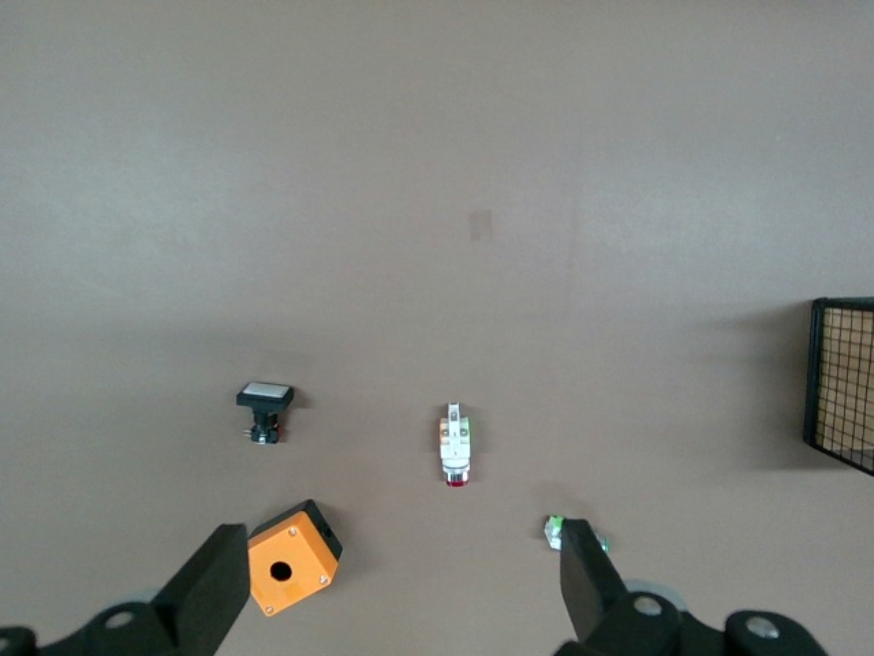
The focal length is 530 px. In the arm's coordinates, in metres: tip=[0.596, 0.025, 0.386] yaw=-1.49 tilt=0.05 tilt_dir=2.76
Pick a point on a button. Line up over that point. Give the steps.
Button: pixel (456, 440)
Going straight down, the gripper lands at: (439, 344)
Offset right in the image ≈ 0.016 m
Offset up in the image ≈ -0.093 m
Image right, in the arm's axes = (cos(yaw), sin(yaw)) = (cos(-1.49), sin(-1.49)) = (0.081, -0.997)
Image up, in the arm's axes = (-sin(yaw), cos(yaw)) = (0.997, 0.081)
Move = offset right × image right + offset up × image up = 0.016 × (0.081, -0.997) + (-0.093) × (0.997, 0.081) = (-0.091, -0.023) m
Goal = tip + move = (0.596, 0.025) + (-0.091, -0.023) = (0.505, 0.002) m
Length of the move = √((-0.091)² + (-0.023)²) = 0.094 m
Lined up to begin with (within 0.02 m)? 0.094 ≥ 0.02, so no
